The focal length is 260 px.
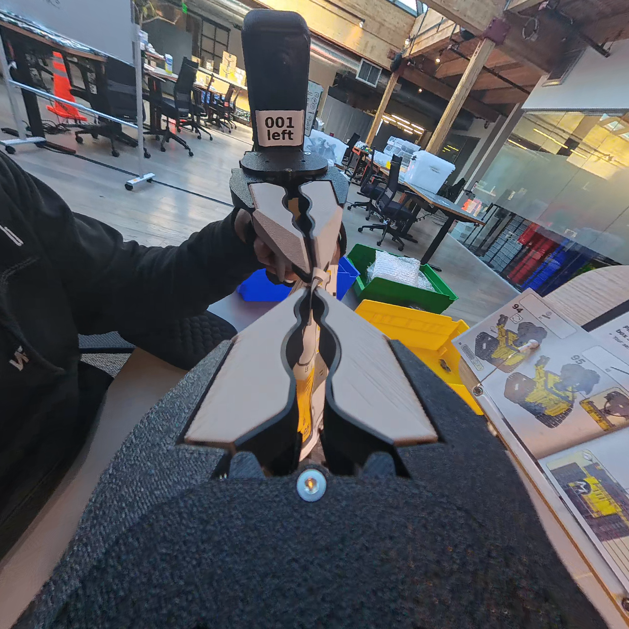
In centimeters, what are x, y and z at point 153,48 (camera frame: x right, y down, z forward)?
(-295.8, -486.7, 483.7)

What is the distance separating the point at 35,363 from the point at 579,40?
7.158 m

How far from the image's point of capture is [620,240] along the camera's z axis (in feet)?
10.293

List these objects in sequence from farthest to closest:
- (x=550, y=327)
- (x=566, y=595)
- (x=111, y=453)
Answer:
(x=550, y=327) > (x=111, y=453) > (x=566, y=595)

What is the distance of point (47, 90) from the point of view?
11.968 feet

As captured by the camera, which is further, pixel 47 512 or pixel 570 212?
pixel 570 212

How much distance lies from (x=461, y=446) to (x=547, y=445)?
313 millimetres

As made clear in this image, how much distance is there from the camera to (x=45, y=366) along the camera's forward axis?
26.5cm

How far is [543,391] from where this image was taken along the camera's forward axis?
0.295 meters

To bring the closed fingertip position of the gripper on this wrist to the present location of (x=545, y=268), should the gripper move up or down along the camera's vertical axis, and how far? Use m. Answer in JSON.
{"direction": "up", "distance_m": 0.683}

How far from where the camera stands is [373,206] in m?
4.549

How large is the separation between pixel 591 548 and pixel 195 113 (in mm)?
6271

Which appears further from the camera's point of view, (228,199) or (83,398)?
(228,199)

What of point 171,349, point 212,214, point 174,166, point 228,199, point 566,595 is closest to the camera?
point 566,595

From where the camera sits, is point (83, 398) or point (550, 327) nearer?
point (83, 398)

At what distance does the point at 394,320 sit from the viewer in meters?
0.612

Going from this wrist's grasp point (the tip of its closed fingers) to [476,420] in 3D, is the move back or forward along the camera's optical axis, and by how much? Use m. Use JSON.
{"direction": "back", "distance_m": 0.084}

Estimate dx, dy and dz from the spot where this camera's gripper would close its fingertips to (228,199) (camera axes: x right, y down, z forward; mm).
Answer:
(-1008, -1327, 2930)

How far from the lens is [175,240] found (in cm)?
203.5

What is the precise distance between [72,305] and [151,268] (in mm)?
108

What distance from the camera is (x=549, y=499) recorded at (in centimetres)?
24.9

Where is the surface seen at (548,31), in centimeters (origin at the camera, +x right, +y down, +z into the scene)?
(365.7, -441.3, 411.7)

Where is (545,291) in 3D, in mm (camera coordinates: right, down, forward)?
(3449, -345, 3938)

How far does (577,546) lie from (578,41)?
6998mm

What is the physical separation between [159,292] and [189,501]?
36.7 centimetres

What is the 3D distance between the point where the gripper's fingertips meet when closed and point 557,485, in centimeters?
30.6

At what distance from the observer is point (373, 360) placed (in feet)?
0.285
